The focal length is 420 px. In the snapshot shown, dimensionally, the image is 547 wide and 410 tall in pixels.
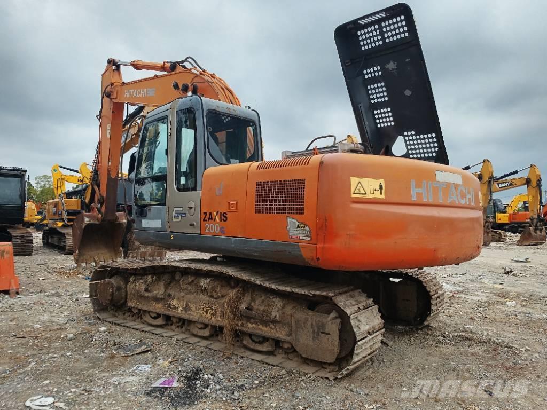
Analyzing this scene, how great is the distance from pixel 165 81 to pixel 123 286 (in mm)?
3203

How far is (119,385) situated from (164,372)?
1.34 ft

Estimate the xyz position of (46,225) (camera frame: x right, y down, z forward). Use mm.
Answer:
(-9799, 866, 18109)

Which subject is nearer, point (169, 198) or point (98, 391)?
point (98, 391)

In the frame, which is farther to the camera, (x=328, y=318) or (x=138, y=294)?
(x=138, y=294)

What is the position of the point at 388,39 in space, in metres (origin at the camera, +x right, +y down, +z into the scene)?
(1.13, -1.63, 4.12)

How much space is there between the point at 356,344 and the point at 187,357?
1676mm

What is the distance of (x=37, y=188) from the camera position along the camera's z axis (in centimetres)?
5803

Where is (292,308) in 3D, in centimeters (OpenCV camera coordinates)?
(18, 95, 386)

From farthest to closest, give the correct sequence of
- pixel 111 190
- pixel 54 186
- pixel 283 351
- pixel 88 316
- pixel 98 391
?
1. pixel 54 186
2. pixel 111 190
3. pixel 88 316
4. pixel 283 351
5. pixel 98 391

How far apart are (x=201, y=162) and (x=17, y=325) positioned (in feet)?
10.1

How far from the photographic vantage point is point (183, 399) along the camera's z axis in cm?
316

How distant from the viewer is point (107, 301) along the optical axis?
213 inches

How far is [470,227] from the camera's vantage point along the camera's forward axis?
12.8 feet

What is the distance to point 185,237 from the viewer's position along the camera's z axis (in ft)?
14.8

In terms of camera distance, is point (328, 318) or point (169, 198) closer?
point (328, 318)

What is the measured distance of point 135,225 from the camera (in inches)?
207

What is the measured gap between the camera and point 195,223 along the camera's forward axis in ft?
14.5

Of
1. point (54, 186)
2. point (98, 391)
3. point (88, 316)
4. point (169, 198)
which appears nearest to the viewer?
point (98, 391)

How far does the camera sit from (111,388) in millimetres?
3340

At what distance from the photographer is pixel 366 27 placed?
13.8ft

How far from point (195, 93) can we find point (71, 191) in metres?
17.4

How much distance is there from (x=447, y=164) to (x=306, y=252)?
177 centimetres
